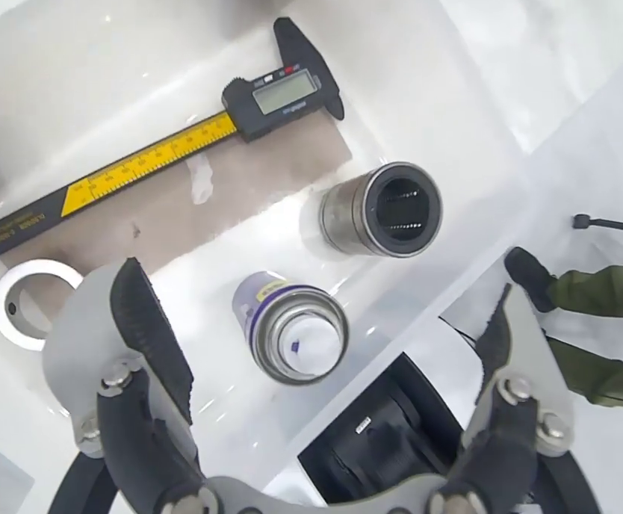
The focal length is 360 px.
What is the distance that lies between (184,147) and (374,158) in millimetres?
130

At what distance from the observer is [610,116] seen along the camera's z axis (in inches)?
52.26

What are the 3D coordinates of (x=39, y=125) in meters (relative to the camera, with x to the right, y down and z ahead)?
(-0.137, -0.066, 0.185)

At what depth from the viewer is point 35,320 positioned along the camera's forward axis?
0.21 metres

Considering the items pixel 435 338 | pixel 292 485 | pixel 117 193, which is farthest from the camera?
pixel 435 338

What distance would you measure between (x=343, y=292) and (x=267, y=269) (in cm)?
5.7

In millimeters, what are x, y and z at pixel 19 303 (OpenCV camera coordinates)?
(-163, 26, 203)

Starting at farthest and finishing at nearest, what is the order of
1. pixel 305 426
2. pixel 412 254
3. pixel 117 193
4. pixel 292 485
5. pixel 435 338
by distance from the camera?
pixel 435 338
pixel 292 485
pixel 117 193
pixel 412 254
pixel 305 426

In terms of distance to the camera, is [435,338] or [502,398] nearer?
[502,398]

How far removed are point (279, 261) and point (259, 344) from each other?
10.5 centimetres

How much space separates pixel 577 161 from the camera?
127.4 cm

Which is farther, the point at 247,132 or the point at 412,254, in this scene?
the point at 247,132

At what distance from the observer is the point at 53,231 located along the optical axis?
0.683 feet

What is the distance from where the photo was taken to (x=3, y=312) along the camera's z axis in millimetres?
188

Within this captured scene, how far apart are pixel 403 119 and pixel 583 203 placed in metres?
1.44

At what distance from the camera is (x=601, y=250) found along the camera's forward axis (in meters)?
1.31

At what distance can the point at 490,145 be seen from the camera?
188 mm

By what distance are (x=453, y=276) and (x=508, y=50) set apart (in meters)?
0.24

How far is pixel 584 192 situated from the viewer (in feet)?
4.22

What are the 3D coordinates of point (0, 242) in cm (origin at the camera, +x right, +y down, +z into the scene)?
(-16.7, -0.8, 19.6)

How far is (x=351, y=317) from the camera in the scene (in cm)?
26.0

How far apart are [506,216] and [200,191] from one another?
184 millimetres
